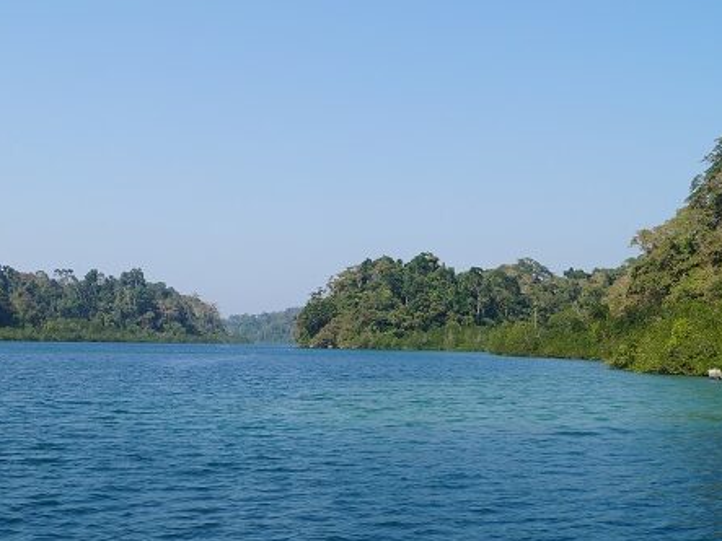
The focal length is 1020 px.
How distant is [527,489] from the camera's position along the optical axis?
23.4 metres

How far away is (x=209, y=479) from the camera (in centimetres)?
2403

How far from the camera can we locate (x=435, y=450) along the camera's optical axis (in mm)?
29949

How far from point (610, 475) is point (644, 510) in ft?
14.9

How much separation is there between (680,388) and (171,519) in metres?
41.8

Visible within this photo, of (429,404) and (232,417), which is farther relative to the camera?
(429,404)

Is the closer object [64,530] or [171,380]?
[64,530]

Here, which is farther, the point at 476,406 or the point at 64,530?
the point at 476,406

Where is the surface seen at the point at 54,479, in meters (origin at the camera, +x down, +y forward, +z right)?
(4.96, 23.54, -7.25)

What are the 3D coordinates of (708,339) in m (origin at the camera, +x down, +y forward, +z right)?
(4.39, 66.07, 21.73)

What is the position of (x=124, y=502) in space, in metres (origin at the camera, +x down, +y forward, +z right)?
(4.87, 20.95, -4.95)

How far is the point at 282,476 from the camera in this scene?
24644 mm

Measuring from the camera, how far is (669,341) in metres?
70.1

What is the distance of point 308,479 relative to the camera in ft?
79.5

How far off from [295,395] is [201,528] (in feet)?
117

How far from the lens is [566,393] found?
54724mm

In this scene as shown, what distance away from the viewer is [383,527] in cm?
1915

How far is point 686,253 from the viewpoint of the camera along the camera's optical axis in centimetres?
8109

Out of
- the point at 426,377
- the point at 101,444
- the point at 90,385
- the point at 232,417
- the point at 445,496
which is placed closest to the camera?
the point at 445,496

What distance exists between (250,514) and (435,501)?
4.16 metres

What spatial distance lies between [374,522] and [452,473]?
634cm

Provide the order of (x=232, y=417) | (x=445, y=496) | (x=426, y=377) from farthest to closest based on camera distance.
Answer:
1. (x=426, y=377)
2. (x=232, y=417)
3. (x=445, y=496)

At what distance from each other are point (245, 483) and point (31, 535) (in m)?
6.73
